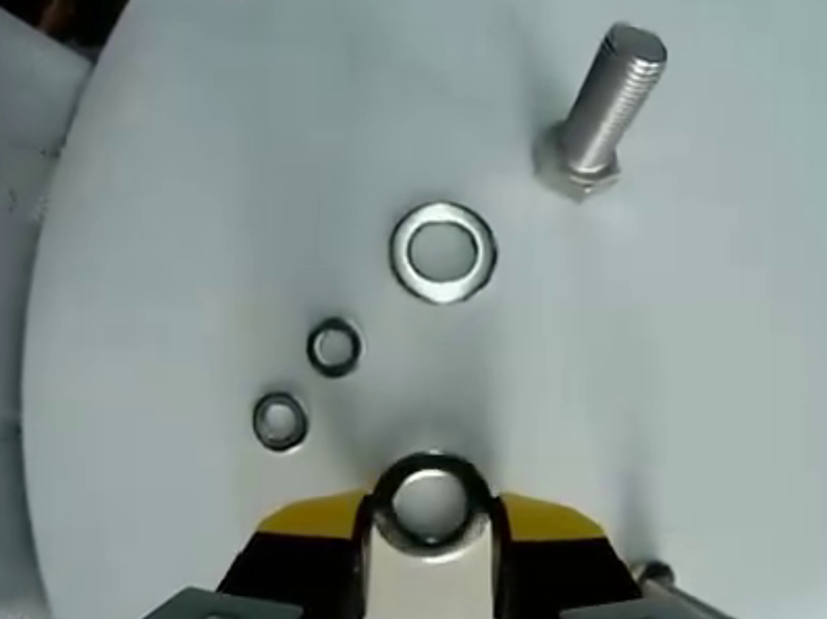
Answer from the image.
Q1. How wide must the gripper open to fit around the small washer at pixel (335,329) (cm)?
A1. 1.7 cm

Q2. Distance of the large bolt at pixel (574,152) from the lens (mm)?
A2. 133 mm

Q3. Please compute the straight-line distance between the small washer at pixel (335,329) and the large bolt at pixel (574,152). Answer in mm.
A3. 97 mm

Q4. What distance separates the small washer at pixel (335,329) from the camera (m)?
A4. 0.137 m

